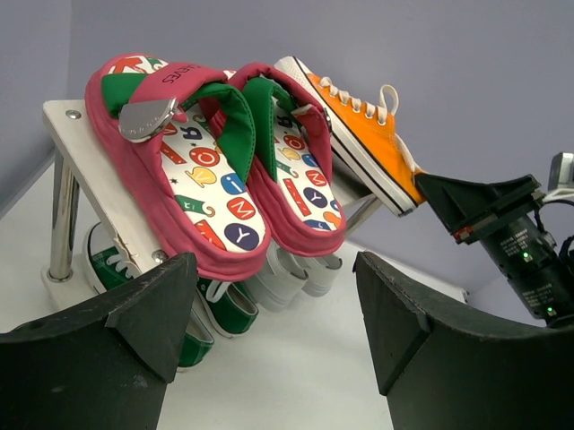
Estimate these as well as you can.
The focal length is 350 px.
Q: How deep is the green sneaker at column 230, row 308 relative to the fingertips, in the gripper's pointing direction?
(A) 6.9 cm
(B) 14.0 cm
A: B
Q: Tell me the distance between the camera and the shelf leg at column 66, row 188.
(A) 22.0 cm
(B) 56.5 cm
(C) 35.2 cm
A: C
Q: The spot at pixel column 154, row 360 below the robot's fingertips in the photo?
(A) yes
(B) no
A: A
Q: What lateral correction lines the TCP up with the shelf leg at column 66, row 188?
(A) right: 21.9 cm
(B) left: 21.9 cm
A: B
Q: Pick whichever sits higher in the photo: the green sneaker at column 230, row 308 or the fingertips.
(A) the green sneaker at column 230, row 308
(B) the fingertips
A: B
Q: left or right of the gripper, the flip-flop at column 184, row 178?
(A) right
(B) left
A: B
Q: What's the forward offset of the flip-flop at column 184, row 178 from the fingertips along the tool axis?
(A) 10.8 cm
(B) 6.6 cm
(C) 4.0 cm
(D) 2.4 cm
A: A
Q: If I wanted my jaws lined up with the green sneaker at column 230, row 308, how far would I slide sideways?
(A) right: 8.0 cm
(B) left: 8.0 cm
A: B
